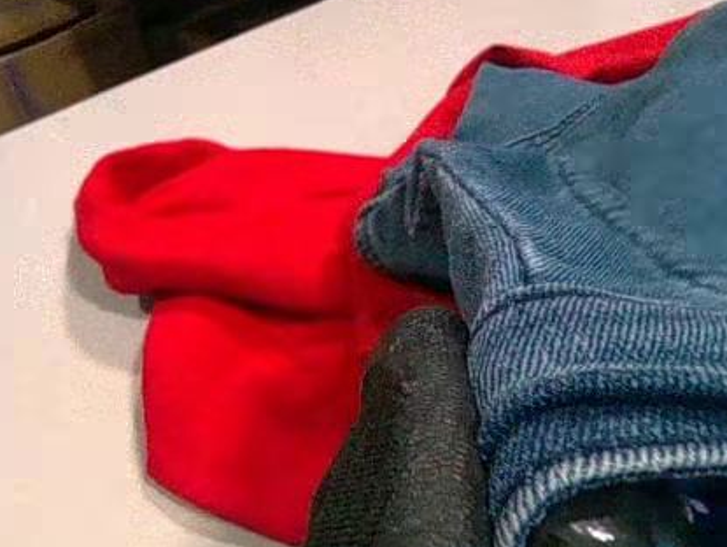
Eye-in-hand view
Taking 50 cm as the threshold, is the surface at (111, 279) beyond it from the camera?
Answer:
No.
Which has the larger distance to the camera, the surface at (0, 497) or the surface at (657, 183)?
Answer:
My answer is the surface at (0, 497).
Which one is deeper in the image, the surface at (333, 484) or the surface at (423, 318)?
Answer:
The surface at (423, 318) sits farther back.
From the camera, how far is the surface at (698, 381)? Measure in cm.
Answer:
Looks like 6.2 cm.
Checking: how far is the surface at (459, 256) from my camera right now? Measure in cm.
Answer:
Close to 9.8 cm.
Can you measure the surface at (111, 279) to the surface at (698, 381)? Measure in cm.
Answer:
It comes to 28.6 cm.
